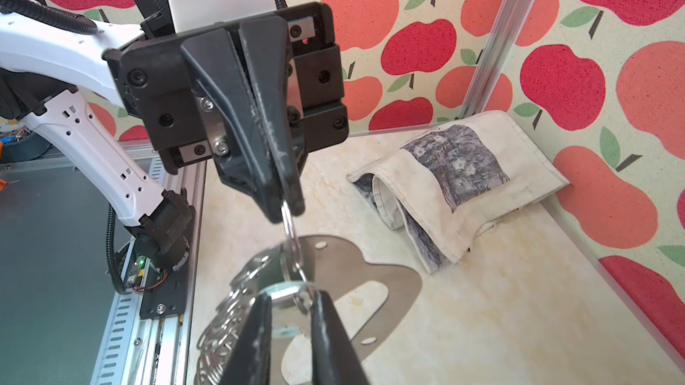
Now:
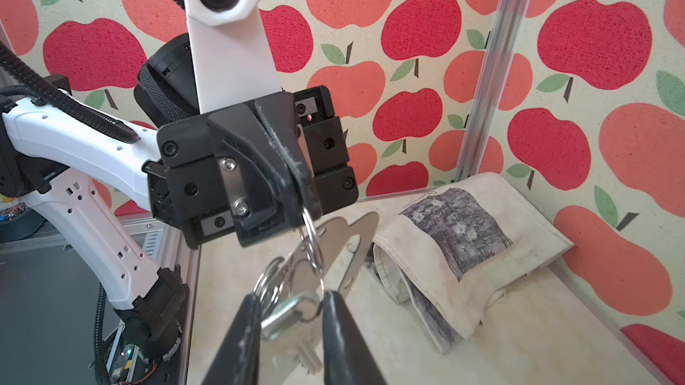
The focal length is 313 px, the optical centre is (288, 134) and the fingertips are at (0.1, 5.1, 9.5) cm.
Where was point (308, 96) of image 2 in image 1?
[305, 14]
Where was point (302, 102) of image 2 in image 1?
[298, 22]
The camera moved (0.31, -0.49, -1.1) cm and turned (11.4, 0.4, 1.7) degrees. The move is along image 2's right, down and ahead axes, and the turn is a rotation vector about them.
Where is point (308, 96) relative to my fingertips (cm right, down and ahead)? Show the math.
In image 1: (305, 14)
Lens distortion: small, but non-square pixels can throw off triangulation
Estimated depth ≈ 16.8 cm
Right of the camera = (x - centre x) * depth / focal length = (308 - 288) * 16.8 / 313 = 1.1 cm
Down from the camera = (y - centre y) * depth / focal length = (96 - 134) * 16.8 / 313 = -2.0 cm
From the fingertips = (right, down, depth) - fingertips = (1.1, -2.0, 16.8) - (0.1, 5.1, 9.5) = (1.0, -7.1, 7.3) cm
Between the fingers? no
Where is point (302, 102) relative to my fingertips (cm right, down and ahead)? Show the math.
In image 1: (298, 22)
Lens distortion: small, but non-square pixels can throw off triangulation
Estimated depth ≈ 16.8 cm
Right of the camera = (x - centre x) * depth / focal length = (302 - 288) * 16.8 / 313 = 0.8 cm
Down from the camera = (y - centre y) * depth / focal length = (102 - 134) * 16.8 / 313 = -1.7 cm
From the fingertips = (right, down, depth) - fingertips = (0.8, -1.7, 16.8) - (0.1, 5.1, 9.5) = (0.7, -6.8, 7.3) cm
Between the fingers? no
